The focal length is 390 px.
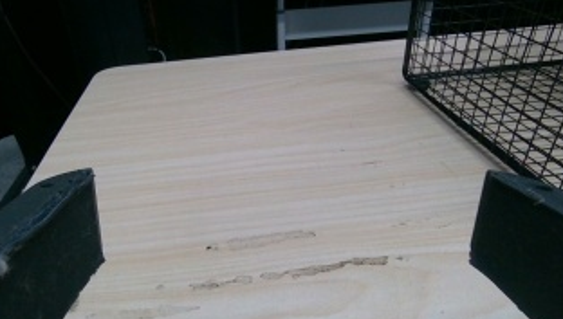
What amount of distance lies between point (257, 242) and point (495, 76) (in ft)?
0.994

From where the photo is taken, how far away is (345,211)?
23.0cm

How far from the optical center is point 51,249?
65mm

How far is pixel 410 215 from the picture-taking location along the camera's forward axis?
0.226m

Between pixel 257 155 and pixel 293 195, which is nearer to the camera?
pixel 293 195

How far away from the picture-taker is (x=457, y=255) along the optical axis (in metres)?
0.200

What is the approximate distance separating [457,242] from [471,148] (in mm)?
100

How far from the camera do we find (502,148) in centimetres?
26.9

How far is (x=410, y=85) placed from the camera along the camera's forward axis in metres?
0.379

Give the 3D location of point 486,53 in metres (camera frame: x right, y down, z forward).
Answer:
(0.224, -0.117, 0.445)

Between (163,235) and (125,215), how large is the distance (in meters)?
0.033

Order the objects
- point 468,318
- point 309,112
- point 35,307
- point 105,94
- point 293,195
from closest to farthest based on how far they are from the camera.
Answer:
1. point 35,307
2. point 468,318
3. point 293,195
4. point 309,112
5. point 105,94

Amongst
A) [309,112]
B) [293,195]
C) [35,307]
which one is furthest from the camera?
[309,112]

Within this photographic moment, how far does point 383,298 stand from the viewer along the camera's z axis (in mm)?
179

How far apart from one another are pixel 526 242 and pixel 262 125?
10.15 inches

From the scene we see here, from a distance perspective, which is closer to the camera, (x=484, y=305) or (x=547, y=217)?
(x=547, y=217)

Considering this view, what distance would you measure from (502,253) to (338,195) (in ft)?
0.527

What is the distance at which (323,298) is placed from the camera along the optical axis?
179mm

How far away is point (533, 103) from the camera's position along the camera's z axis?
1.113 ft

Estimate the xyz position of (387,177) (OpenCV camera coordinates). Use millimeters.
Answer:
(67, 12, 257)

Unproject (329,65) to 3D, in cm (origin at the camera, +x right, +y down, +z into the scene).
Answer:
(5.1, -10.2, 43.0)

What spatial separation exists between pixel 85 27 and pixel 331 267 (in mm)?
1129

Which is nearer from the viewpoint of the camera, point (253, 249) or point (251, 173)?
point (253, 249)
